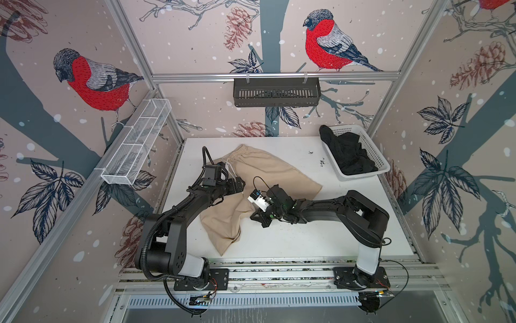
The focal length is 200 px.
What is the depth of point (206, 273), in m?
0.664
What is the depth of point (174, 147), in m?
1.238
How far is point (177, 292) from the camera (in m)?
0.729
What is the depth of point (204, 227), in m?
0.858
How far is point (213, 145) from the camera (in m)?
1.206
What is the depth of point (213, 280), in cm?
73.7
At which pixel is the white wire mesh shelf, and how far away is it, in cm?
(143, 125), 85.9 cm
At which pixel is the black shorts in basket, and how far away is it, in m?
(346, 148), 1.100 m
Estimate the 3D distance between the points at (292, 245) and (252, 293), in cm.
23.5
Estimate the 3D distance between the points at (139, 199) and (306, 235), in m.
0.762
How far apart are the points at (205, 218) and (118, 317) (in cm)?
41.9
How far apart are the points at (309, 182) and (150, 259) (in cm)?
76.4
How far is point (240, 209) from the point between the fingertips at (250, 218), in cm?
6.2
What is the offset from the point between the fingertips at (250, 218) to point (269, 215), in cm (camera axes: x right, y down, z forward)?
7.9, -3.6, -8.2
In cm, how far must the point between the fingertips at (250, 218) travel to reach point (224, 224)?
12.2
